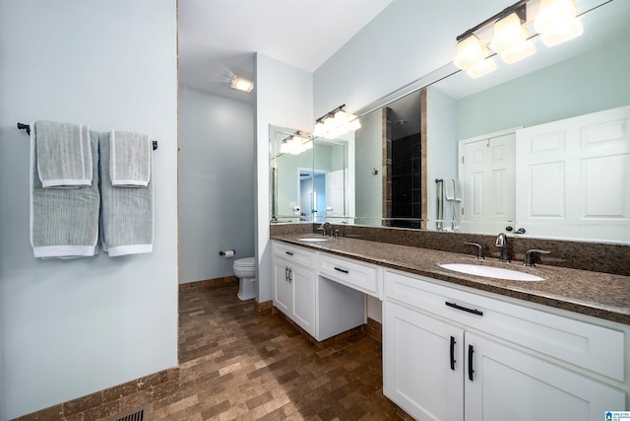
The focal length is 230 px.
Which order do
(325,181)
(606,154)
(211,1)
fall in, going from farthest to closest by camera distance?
(325,181) → (211,1) → (606,154)

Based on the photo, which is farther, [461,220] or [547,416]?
[461,220]

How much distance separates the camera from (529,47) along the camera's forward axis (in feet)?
3.97

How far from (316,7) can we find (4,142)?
220cm

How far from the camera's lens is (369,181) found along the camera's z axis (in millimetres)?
2230

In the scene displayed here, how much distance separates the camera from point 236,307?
2.65 meters

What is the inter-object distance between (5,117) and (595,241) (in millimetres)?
2827

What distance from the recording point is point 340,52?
2.44 metres

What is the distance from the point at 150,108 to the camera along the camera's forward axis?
4.73 feet

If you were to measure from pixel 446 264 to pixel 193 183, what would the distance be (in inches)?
124

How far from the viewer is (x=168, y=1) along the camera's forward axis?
1.47 meters

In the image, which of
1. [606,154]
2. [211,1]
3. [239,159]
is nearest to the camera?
[606,154]

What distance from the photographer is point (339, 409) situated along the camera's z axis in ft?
4.22

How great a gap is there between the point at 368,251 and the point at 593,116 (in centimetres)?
124

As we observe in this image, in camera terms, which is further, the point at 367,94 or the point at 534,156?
the point at 367,94

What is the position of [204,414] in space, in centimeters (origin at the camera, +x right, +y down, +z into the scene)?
(-61, 111, 126)

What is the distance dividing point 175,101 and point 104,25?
49cm

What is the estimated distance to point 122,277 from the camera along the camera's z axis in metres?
1.36

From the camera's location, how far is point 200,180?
10.6 ft

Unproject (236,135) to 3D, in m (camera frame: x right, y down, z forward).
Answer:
(-1.19, -1.14, 3.50)

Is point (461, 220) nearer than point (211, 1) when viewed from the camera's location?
Yes

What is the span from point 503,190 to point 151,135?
2133mm

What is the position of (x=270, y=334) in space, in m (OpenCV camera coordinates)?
(-0.40, 1.11, 2.06)
